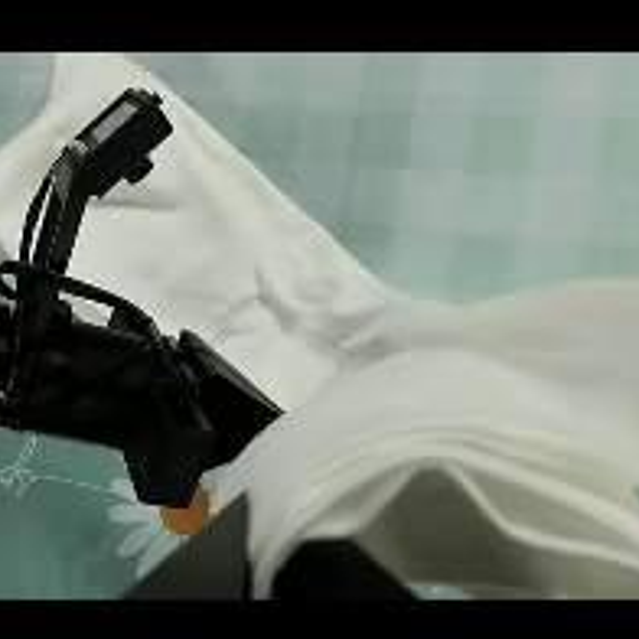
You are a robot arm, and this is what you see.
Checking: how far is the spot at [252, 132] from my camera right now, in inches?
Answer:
About 21.4 inches.
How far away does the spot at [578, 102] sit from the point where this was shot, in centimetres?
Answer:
About 49.5 centimetres.
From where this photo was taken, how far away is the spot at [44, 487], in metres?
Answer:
About 0.551 metres.
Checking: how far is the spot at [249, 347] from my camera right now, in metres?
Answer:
About 0.524 metres.
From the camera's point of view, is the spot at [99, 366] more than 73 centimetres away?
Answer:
No.
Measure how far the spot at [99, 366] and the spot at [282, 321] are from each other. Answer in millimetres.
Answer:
About 173 millimetres.
